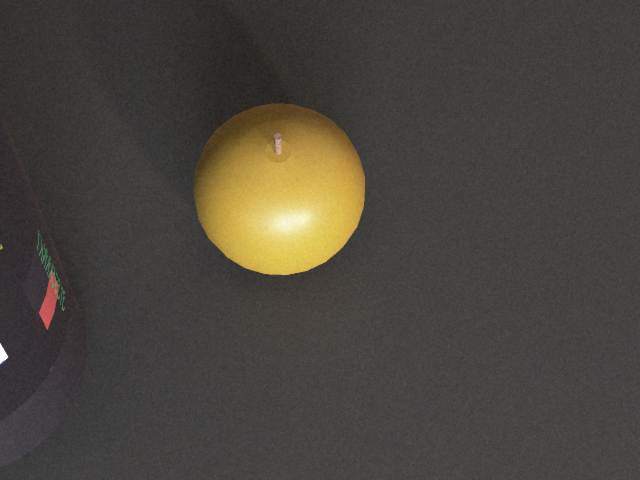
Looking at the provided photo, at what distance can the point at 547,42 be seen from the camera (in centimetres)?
53.0

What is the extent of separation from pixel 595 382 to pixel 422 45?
0.149m

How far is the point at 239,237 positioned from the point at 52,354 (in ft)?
0.239

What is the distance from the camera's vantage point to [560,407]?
46.8cm

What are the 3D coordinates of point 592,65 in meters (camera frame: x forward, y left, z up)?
(0.526, -0.106, 0.068)

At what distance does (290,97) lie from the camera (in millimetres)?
518

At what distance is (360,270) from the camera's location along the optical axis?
1.602ft

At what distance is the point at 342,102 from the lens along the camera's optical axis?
51.7 cm

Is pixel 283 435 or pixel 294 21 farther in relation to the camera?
pixel 294 21

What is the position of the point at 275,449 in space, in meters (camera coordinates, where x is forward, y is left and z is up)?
(0.460, 0.015, -0.071)

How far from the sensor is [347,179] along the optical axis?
45.3 cm

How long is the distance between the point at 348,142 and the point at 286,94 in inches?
2.53

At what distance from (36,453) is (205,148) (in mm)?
119

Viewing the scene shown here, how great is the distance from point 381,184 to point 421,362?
0.234ft

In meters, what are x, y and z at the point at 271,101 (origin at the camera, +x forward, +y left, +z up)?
(0.517, 0.019, 0.053)

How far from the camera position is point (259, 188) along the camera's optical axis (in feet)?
1.452

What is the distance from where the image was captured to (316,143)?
0.449 meters

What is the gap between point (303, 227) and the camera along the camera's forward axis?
1.462 feet

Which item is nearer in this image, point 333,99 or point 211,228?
point 211,228

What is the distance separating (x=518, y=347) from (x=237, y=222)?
11.1 cm
